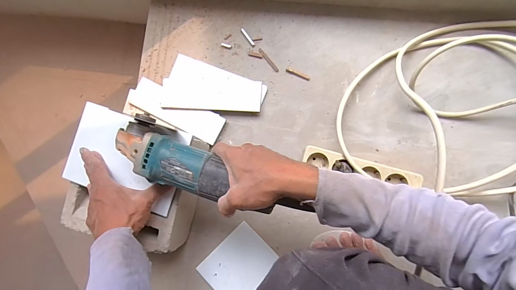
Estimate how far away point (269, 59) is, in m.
0.528
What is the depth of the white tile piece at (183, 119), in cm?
54.1
